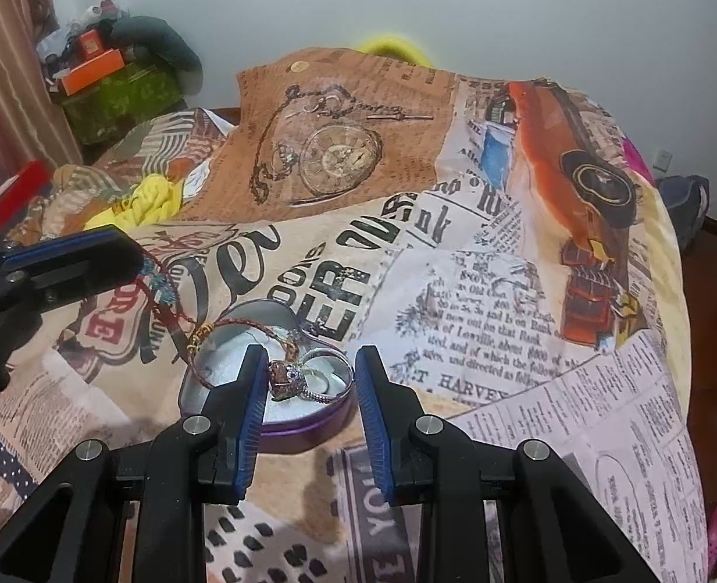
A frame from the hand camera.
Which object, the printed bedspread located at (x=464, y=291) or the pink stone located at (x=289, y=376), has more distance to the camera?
The printed bedspread
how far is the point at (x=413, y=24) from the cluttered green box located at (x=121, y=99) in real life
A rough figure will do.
121 centimetres
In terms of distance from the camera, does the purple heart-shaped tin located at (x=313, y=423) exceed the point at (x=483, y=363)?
No
